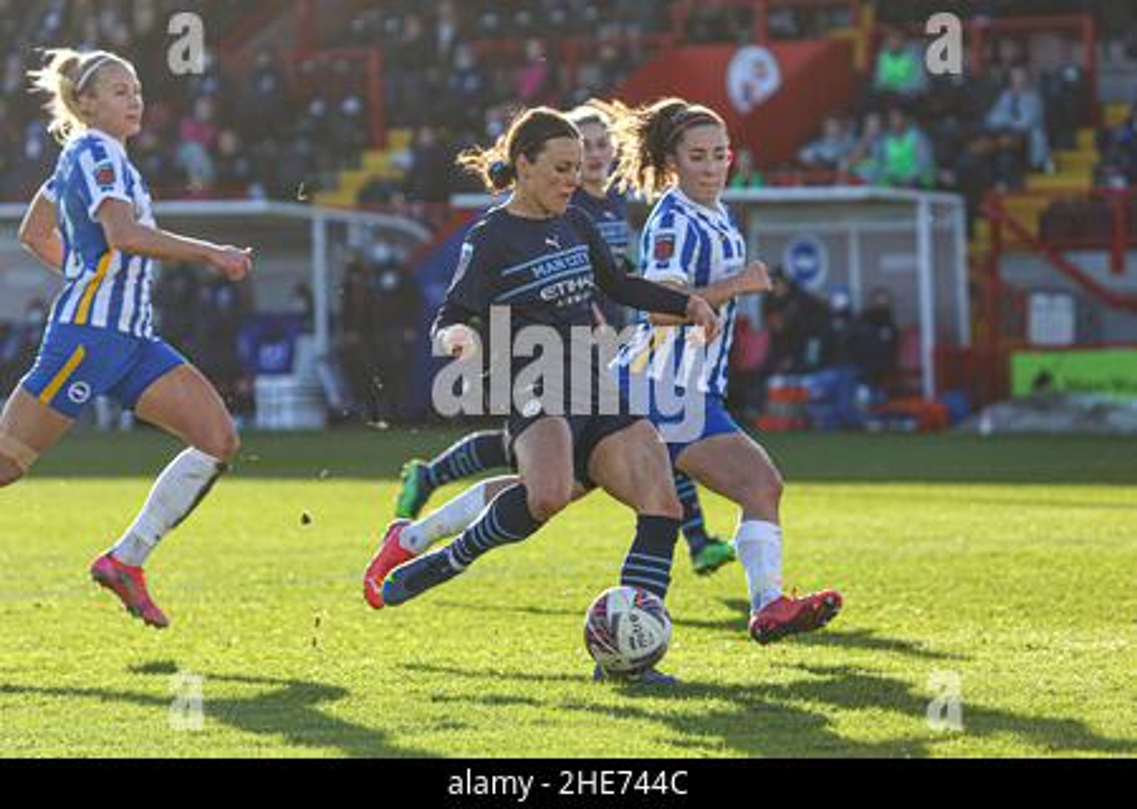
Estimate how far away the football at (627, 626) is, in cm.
775.8
